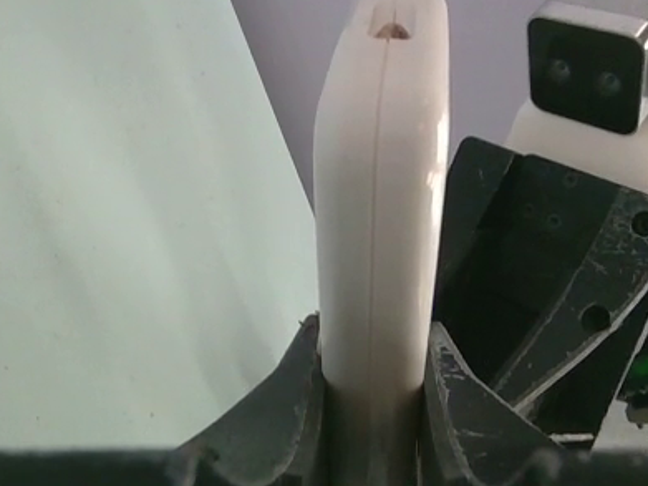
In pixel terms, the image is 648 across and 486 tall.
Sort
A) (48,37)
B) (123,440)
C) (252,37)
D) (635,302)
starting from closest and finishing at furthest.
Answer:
(635,302), (123,440), (48,37), (252,37)

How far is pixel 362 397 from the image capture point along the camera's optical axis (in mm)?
105

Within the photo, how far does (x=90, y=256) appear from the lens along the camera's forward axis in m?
0.45

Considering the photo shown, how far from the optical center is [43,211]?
42.2cm

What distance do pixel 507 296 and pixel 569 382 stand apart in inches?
1.35

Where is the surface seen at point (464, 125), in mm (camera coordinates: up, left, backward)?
(144, -173, -780)

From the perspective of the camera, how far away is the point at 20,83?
1.426ft

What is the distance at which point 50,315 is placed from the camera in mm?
402

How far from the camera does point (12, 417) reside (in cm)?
36.1

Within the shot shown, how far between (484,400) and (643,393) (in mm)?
258

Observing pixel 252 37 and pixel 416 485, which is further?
pixel 252 37

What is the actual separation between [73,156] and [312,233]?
1.197 ft

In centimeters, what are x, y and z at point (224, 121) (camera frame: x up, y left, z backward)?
(12.2, 9.9, -66.5)

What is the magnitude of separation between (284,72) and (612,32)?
676 millimetres

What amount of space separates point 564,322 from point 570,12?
0.327ft

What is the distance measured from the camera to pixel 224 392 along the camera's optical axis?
53.4 centimetres

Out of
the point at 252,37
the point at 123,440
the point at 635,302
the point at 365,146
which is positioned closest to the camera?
the point at 365,146

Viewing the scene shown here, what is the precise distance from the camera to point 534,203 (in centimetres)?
21.5

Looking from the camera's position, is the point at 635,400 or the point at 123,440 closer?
the point at 635,400

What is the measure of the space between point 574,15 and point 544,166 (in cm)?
5.0

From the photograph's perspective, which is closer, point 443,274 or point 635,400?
point 443,274

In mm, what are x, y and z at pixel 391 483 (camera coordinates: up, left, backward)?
(-43, -12, -115)

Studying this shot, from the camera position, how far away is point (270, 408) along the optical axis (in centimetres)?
9.5
